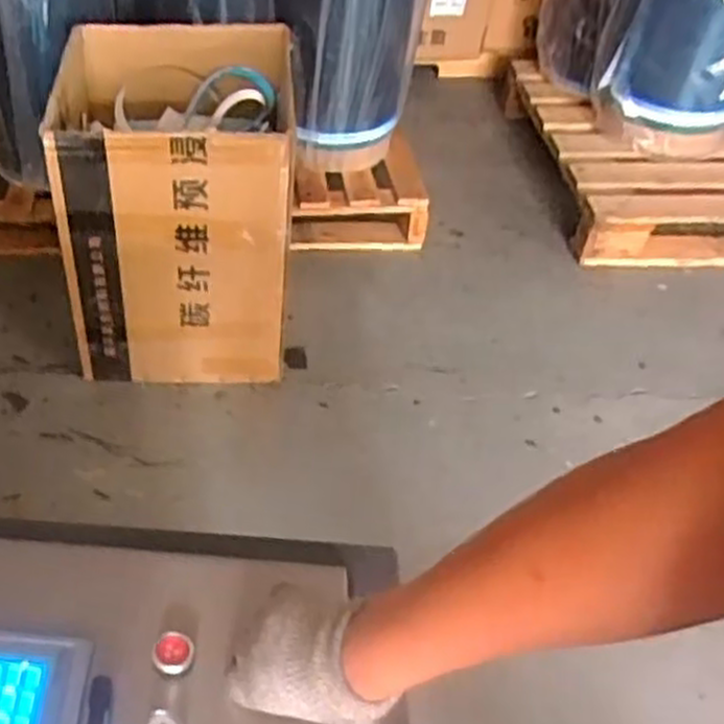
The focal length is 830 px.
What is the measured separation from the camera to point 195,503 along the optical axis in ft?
5.047

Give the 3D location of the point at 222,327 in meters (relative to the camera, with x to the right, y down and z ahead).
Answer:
(-0.287, -0.069, 1.660)

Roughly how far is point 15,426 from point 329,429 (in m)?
0.653

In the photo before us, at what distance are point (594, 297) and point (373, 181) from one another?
61.7 cm

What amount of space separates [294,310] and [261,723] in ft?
4.417

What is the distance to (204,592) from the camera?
0.585 meters

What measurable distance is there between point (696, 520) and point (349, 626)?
0.193 meters

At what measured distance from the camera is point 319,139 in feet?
6.860

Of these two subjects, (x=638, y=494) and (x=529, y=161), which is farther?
(x=529, y=161)

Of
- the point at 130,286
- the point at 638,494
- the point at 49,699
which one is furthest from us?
the point at 130,286

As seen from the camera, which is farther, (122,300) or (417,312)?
(417,312)

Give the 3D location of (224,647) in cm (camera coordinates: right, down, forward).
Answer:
(-9.5, 19.4, 55.3)

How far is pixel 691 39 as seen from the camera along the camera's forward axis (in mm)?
2302

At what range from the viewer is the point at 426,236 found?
2.227m

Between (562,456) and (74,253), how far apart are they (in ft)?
3.447

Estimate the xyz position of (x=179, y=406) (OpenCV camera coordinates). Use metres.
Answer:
(-0.379, 0.093, 1.672)

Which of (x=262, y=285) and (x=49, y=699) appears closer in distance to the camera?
(x=49, y=699)

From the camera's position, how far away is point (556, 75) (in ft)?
9.063

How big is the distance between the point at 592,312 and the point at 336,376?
0.708 m

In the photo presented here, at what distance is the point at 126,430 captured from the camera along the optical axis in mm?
1602

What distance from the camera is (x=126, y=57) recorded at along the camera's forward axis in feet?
5.531

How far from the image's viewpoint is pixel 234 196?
58.80 inches

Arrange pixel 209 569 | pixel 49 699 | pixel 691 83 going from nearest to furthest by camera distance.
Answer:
1. pixel 49 699
2. pixel 209 569
3. pixel 691 83
